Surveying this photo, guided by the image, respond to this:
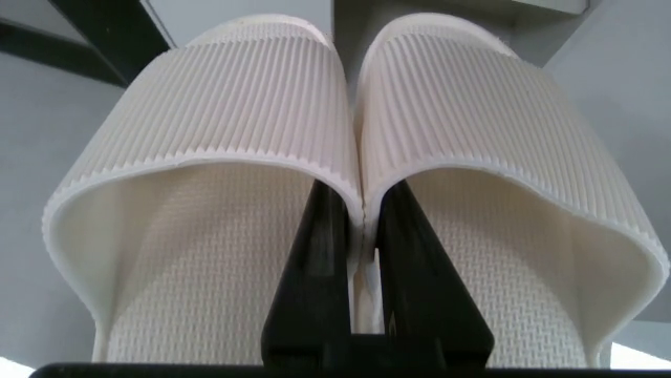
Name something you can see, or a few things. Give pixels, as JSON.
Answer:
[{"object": "white slippers", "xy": [252, 126]}]

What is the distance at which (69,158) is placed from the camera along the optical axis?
71.3cm

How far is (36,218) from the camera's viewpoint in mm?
678

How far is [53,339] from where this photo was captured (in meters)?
0.589
